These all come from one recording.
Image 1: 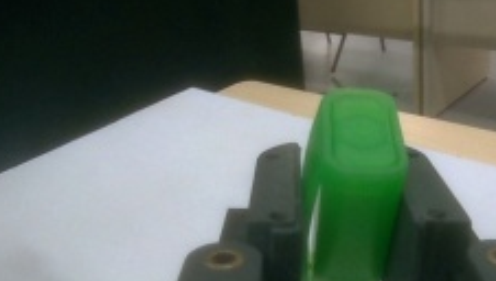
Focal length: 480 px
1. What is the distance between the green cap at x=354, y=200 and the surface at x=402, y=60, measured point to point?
Approx. 251 centimetres.
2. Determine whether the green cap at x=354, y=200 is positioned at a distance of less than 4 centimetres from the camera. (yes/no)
No.
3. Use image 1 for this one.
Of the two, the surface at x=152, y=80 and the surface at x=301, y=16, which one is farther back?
The surface at x=301, y=16.
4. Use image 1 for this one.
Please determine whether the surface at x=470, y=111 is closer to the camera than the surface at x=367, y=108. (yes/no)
No.
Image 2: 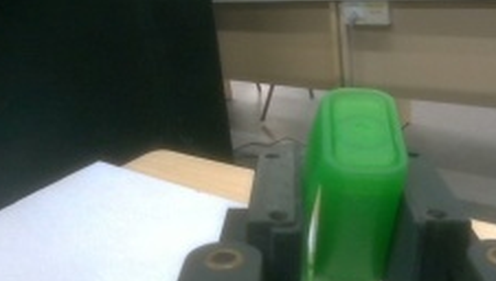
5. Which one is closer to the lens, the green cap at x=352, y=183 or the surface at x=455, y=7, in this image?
The green cap at x=352, y=183.
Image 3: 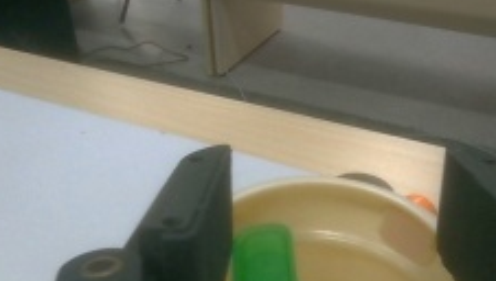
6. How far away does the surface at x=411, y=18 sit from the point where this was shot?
Approx. 144 centimetres.
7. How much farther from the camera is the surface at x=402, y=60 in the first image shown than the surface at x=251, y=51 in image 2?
41 centimetres.
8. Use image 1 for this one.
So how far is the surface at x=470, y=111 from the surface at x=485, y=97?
Approx. 15 centimetres.
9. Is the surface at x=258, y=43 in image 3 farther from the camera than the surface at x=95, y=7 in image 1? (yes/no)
Yes.
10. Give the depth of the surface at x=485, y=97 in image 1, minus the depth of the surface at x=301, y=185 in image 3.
181 centimetres.
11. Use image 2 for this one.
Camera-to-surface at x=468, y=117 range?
Approx. 225 centimetres.
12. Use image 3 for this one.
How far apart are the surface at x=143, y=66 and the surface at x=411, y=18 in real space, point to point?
Approx. 106 centimetres.
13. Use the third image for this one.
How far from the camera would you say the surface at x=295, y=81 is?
Approx. 186 centimetres.
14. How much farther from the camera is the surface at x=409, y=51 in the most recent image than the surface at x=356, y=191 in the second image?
200 centimetres.
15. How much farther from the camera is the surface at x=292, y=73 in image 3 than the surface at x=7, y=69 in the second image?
79 centimetres.
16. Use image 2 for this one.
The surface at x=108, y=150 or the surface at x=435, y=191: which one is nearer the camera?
The surface at x=435, y=191.
